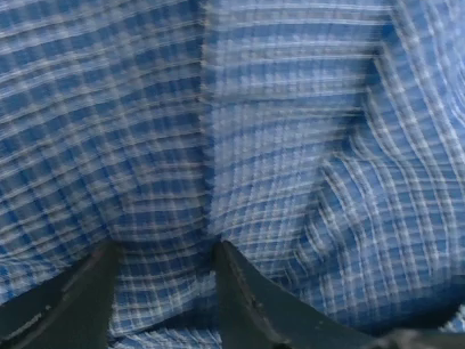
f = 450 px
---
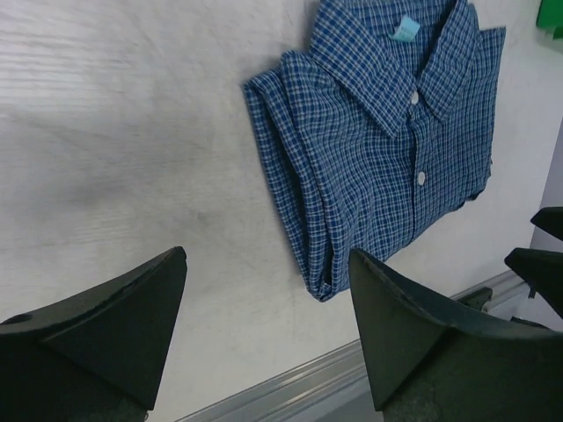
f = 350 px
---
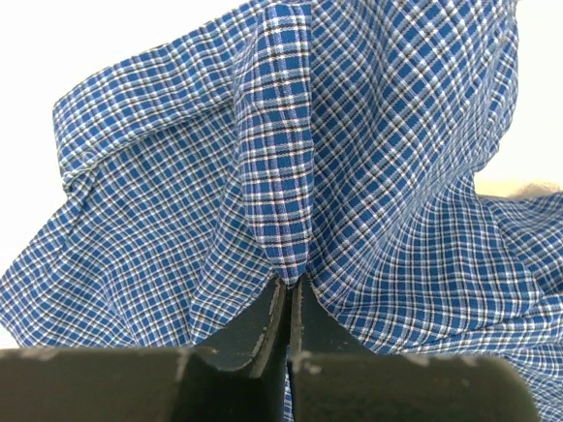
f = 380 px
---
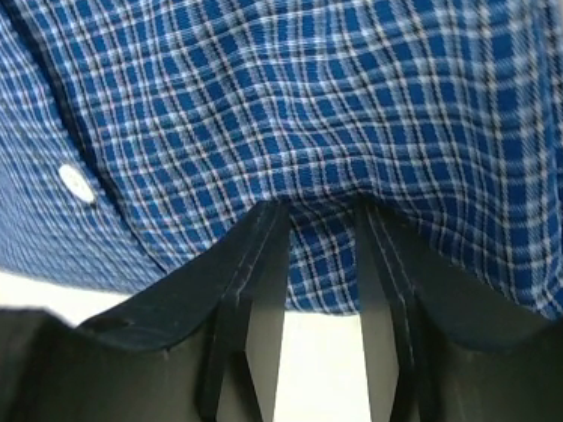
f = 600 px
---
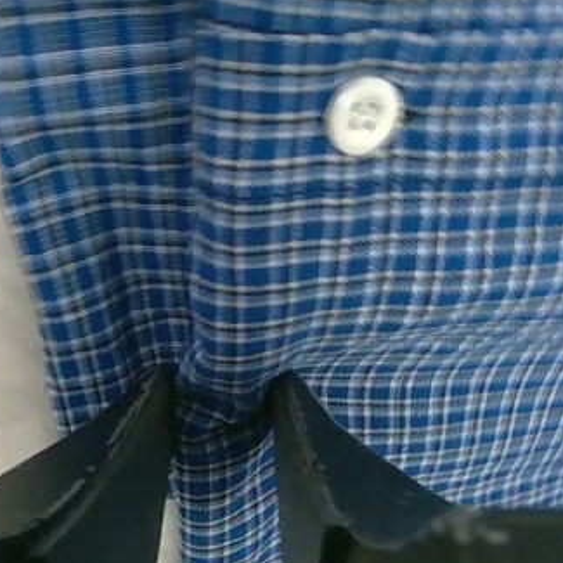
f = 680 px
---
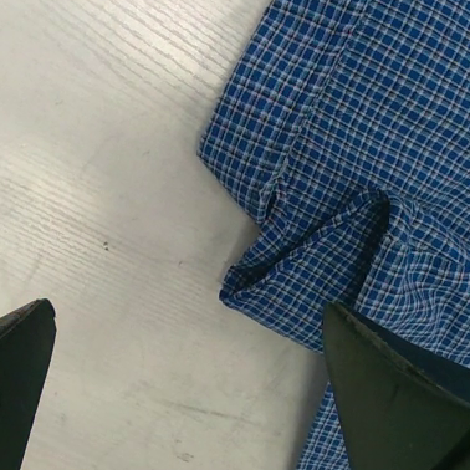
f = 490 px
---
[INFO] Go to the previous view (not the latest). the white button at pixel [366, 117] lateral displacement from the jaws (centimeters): right by 2.7
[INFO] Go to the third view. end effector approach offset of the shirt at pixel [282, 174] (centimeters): 1.4
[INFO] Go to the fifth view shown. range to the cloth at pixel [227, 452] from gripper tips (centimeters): 1.7
